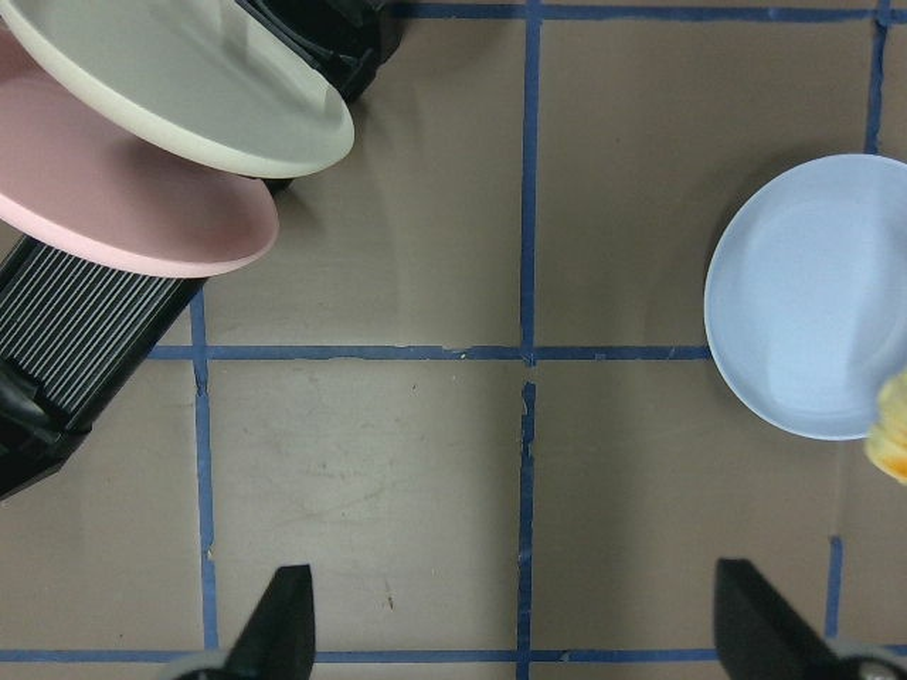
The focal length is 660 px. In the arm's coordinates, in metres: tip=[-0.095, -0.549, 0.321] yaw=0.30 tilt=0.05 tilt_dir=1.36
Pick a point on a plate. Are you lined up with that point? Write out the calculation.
Plate: pixel (808, 269)
Going straight down, the gripper lands at: (467, 390)
Gap right in the image: about 0.249 m
Gap up in the image: about 0.084 m
Image right, in the arm's axes = (cos(yaw), sin(yaw)) = (cos(0.30), sin(0.30)) = (0.955, 0.296)
Image up, in the arm's axes = (-sin(yaw), cos(yaw)) = (-0.296, 0.955)
Move = gap right * image right + gap up * image up = 0.249 * (0.955, 0.296) + 0.084 * (-0.296, 0.955) = (0.213, 0.154) m
Target = tip + move = (-0.095, -0.549) + (0.213, 0.154) = (0.118, -0.395) m
Length of the move = sqrt(0.213^2 + 0.154^2) = 0.263 m
Lined up (within 0.02 m)? 0.263 >= 0.02, so no
